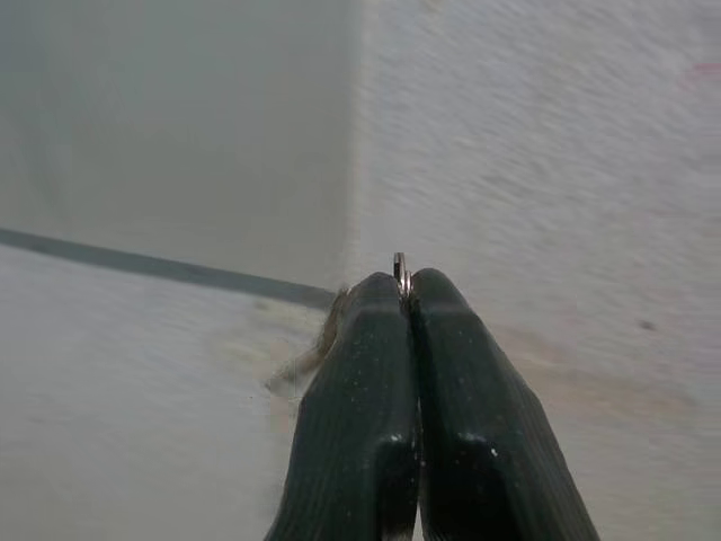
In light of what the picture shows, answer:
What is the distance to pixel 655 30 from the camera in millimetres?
102

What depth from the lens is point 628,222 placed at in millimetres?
120

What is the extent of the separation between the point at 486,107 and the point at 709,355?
0.311 feet

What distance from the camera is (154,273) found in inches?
6.85

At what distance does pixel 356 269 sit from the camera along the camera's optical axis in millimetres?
148

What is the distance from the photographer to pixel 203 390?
0.195 metres

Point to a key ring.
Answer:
[401,267]

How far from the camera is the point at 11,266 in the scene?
197mm

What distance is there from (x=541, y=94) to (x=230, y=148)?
9.0 centimetres

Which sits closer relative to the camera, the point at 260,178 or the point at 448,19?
the point at 448,19

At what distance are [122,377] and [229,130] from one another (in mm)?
134

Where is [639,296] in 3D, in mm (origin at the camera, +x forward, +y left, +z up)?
(128, -79, -9)

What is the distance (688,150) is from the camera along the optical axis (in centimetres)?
11.0

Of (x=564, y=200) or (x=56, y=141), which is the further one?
(x=56, y=141)

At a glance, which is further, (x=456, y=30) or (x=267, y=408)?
(x=267, y=408)

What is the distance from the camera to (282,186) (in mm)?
141

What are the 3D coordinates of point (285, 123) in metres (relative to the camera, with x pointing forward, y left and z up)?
(0.132, 0.022, 0.041)
